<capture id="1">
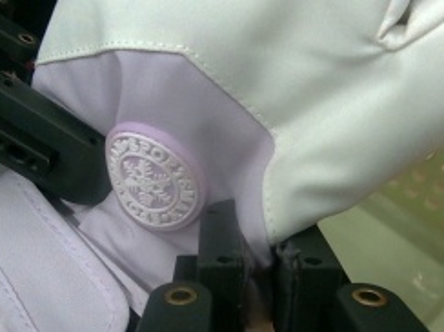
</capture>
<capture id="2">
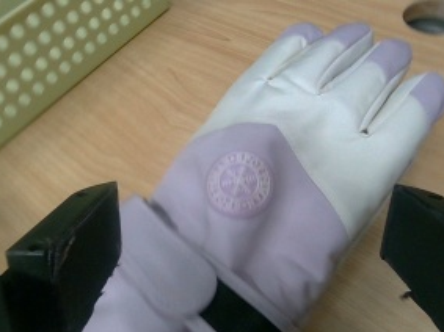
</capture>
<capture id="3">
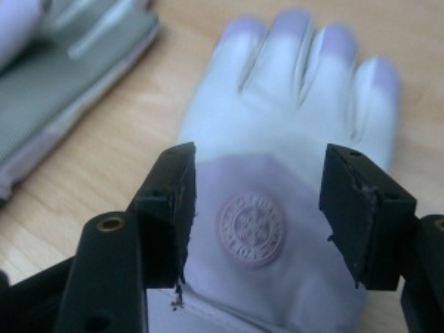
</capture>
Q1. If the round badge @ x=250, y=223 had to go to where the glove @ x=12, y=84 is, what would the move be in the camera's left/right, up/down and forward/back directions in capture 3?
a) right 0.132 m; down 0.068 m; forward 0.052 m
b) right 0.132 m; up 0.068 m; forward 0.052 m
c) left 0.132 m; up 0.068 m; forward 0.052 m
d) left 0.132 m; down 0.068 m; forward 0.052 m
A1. c

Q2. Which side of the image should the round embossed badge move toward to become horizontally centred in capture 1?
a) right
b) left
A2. a

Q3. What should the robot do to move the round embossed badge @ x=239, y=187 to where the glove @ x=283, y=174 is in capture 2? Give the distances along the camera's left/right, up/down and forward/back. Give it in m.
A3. right 0.019 m; up 0.005 m; forward 0.005 m

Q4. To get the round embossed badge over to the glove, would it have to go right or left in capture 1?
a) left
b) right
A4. b

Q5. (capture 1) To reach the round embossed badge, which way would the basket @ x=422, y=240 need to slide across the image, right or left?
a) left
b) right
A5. a

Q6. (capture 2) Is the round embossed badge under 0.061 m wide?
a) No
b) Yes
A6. b

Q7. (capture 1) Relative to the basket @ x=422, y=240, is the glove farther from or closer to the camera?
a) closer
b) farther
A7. a

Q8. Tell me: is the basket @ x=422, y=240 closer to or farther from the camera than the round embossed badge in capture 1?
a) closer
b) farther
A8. b

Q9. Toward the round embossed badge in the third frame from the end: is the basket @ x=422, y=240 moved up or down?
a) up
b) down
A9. a

